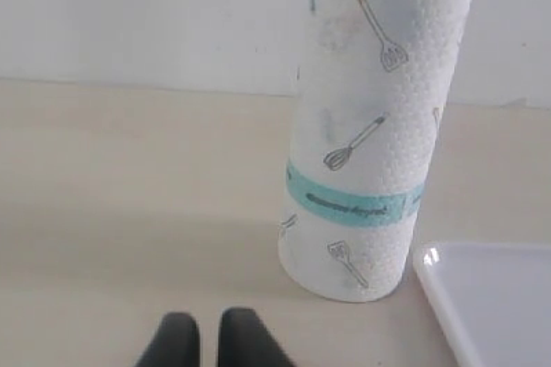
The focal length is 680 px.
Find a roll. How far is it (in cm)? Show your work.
Pixel: (377, 115)
Edge pixels: (299, 91), (443, 108)
Size in the image = √((443 - 299)² + (108 - 91)²) = 145 px
Actual size ≈ 7.6 cm
Distance = focal length × actual size / size in the image = 680 × 7.6 / 145 = 35.6 cm
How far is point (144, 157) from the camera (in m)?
0.56
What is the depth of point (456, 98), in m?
0.70
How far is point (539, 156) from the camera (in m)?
0.61
